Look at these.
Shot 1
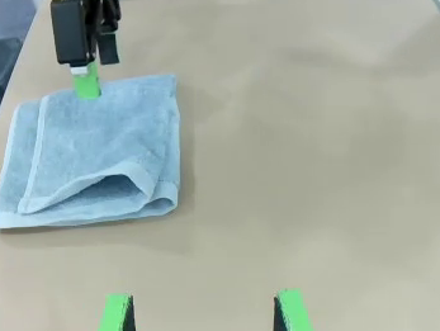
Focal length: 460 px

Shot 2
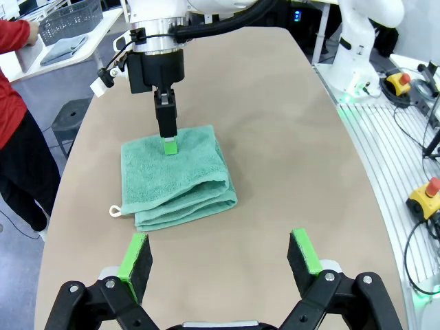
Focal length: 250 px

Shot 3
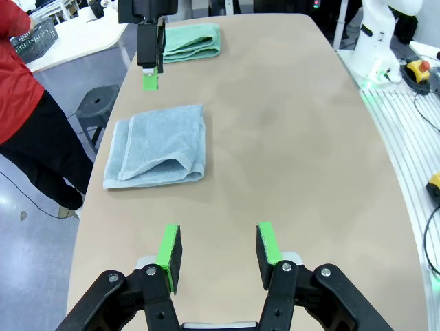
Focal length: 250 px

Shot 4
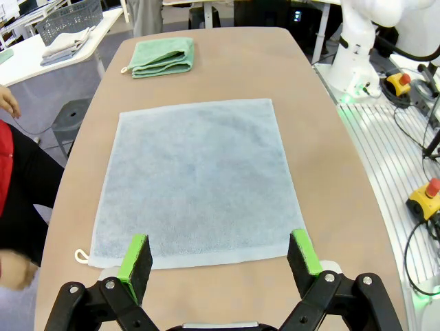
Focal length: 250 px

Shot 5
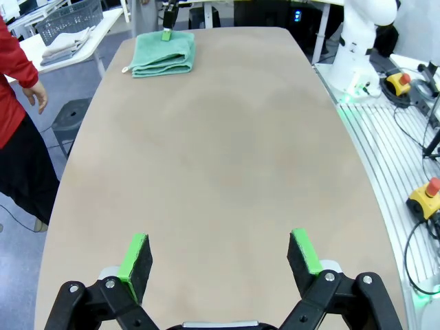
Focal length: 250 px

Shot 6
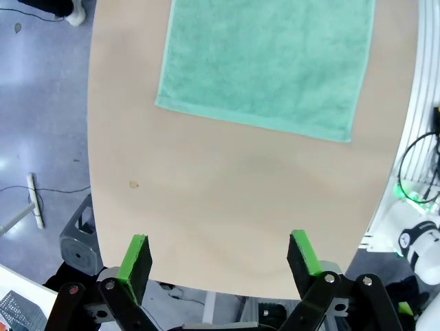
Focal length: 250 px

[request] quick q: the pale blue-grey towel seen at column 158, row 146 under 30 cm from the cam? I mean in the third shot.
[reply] No
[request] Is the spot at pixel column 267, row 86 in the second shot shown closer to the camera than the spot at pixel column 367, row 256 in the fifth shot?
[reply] No
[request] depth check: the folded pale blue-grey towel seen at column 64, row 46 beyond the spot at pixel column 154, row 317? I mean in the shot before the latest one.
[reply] Yes
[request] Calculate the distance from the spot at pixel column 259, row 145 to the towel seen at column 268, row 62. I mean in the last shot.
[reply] 14.0 cm
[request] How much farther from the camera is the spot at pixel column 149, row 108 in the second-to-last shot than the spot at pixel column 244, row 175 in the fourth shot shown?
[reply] 11.2 cm
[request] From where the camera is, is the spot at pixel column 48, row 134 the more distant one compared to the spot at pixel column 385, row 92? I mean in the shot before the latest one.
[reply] Yes
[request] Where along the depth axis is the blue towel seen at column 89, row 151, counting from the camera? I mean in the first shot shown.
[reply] 47.7 cm
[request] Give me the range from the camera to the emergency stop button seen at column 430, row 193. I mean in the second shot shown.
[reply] 45.2 cm
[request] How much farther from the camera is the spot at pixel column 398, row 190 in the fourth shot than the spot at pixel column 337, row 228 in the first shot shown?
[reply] 14.7 cm
